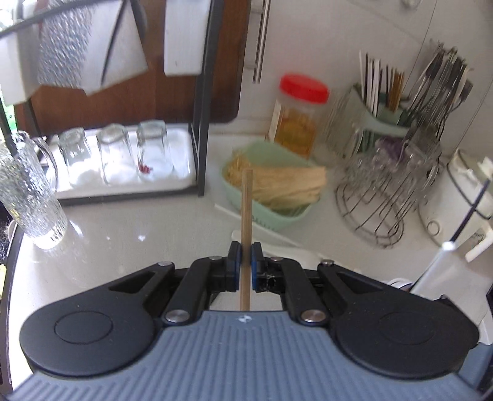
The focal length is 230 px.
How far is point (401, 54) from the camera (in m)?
0.40
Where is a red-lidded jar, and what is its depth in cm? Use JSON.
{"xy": [302, 98], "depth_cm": 36.7}
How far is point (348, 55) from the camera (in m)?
0.39
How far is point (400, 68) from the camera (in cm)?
43.0
